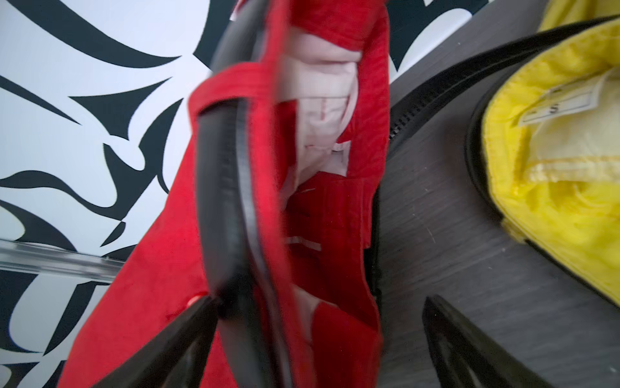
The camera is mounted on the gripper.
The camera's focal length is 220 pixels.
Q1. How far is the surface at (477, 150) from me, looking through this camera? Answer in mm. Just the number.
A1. 136

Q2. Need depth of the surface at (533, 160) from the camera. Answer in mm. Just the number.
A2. 119

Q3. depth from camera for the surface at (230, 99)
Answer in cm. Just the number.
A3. 7.1

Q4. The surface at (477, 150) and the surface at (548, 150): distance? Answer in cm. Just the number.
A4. 3.1

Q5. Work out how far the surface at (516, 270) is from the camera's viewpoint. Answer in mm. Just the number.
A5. 137

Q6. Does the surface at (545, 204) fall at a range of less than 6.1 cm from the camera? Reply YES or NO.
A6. NO

